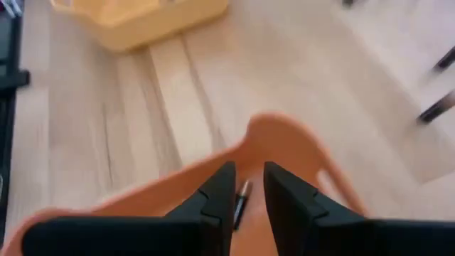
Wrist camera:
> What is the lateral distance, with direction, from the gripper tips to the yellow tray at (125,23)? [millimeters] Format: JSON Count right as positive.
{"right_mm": -126}
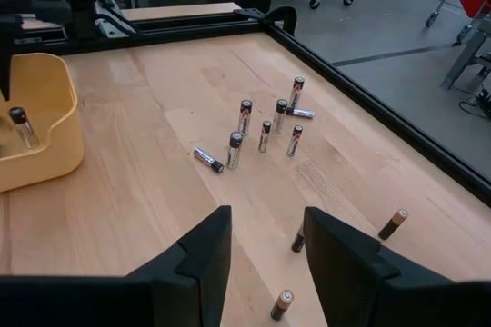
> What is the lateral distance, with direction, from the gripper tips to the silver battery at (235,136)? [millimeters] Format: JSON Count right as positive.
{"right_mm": -19}
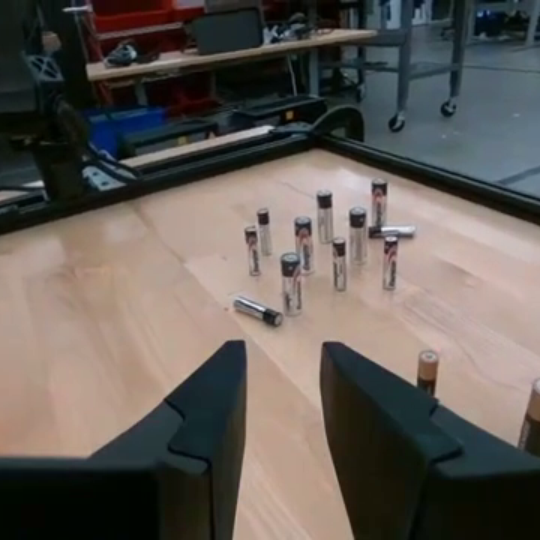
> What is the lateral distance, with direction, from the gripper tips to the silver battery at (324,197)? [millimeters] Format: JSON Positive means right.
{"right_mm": 66}
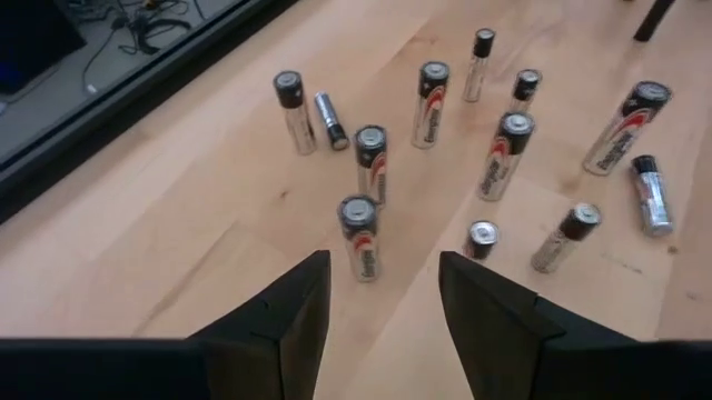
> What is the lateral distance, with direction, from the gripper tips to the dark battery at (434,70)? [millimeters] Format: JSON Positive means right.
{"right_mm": 25}
